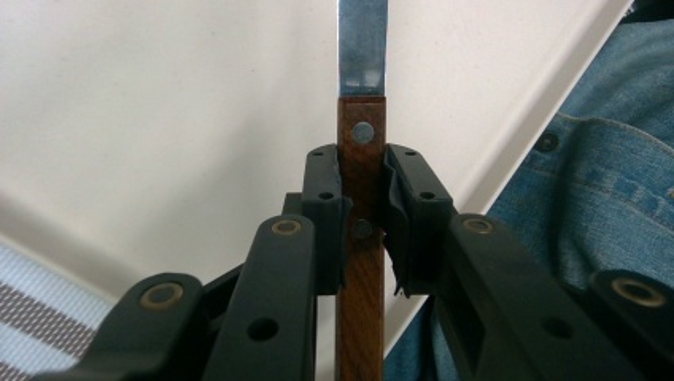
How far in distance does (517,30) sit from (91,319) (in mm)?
225

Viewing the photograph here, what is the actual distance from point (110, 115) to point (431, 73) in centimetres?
13.0

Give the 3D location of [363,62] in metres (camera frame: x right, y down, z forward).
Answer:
(0.007, -0.037, 0.098)

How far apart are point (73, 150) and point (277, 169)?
69 mm

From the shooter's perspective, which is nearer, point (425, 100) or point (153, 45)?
point (153, 45)

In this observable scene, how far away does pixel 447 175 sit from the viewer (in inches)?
6.47

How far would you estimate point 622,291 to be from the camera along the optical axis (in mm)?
61

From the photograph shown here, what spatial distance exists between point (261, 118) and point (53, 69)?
69 mm

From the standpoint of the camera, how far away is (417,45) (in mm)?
153

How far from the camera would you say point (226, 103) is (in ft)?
0.428

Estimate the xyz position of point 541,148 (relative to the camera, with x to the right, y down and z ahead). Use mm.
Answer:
(122, -25, 205)

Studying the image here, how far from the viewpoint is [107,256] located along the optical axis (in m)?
0.122

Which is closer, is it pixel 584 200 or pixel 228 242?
pixel 228 242

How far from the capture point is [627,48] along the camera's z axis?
22.4 cm

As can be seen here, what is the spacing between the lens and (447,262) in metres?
0.078

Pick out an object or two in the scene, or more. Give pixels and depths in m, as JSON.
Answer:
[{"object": "steel blade", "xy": [361, 48], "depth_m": 0.097}]

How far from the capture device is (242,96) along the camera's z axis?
0.132 meters

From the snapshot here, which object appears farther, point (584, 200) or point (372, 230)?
point (584, 200)
